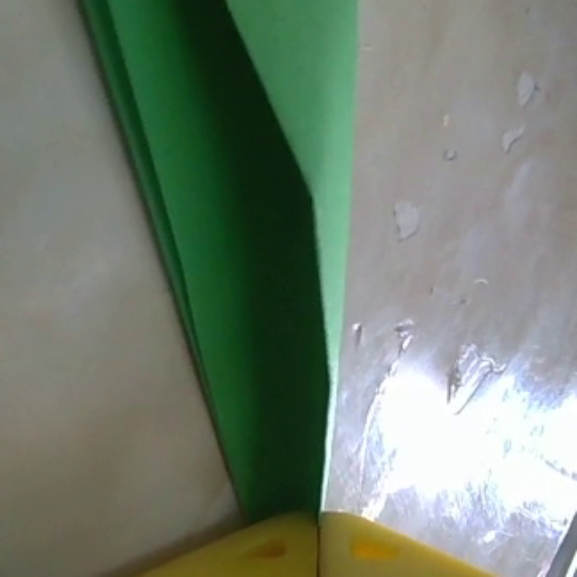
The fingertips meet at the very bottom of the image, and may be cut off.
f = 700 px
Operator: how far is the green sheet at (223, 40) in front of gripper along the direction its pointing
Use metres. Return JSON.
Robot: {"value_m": 0.005}
